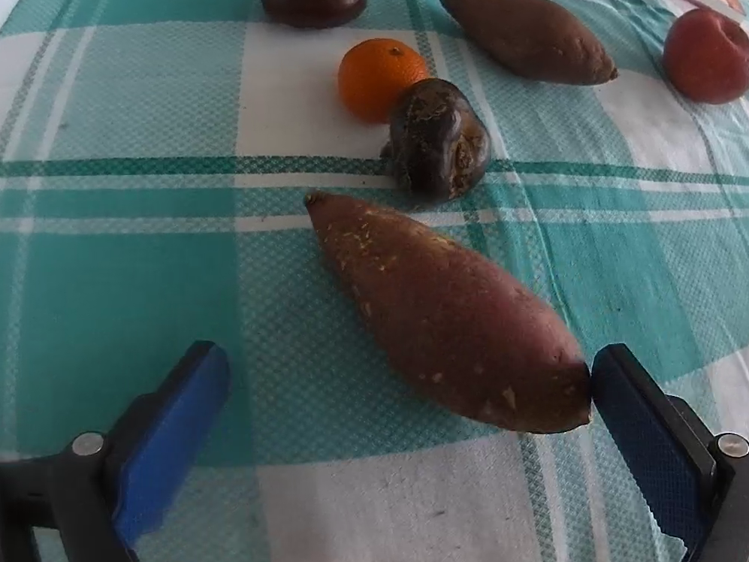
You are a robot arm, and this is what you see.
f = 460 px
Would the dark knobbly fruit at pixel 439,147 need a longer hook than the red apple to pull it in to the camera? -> No
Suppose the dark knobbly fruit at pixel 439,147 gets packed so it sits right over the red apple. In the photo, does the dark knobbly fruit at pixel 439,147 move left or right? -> Right
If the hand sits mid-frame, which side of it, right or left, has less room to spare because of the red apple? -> Right
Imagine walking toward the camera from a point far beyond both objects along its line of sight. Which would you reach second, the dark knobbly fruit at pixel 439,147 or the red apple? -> The dark knobbly fruit
